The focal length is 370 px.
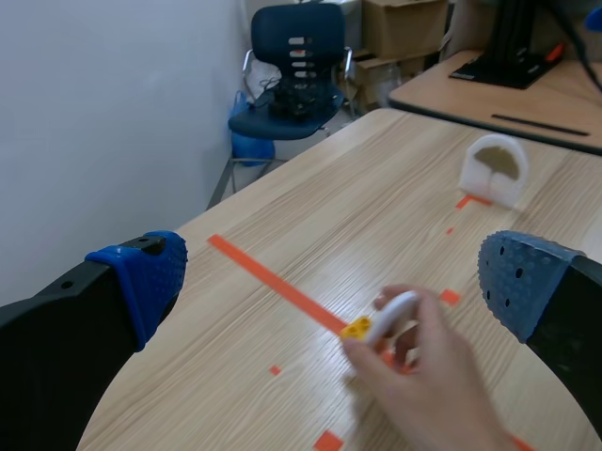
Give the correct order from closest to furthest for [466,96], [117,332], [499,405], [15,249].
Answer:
[117,332] < [499,405] < [15,249] < [466,96]

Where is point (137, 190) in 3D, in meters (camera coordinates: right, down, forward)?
(-0.524, -0.135, 1.160)

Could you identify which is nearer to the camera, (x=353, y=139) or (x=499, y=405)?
(x=499, y=405)

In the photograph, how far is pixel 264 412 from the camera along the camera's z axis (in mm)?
350

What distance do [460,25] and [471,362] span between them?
1.179m

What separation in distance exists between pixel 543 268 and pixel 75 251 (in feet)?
3.340

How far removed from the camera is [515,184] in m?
0.518

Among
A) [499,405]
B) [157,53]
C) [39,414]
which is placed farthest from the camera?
[157,53]

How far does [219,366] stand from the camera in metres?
0.392

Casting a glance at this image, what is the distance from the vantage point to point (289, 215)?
0.579 meters

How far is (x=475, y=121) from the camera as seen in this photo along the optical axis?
75.7 centimetres

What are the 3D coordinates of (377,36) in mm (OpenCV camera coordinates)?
(451, -1209, 2249)

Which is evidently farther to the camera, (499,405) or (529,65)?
(529,65)

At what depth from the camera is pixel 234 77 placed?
2.075 metres

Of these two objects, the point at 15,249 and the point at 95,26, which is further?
the point at 95,26

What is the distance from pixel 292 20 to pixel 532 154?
136.0 cm

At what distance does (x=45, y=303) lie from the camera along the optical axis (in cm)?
6.5

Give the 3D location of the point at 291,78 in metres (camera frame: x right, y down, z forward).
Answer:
(-0.063, -0.758, 1.802)

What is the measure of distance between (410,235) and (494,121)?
0.406 metres

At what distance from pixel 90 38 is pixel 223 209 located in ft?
2.341

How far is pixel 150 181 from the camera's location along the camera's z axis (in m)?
1.235

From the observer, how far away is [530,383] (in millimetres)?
345
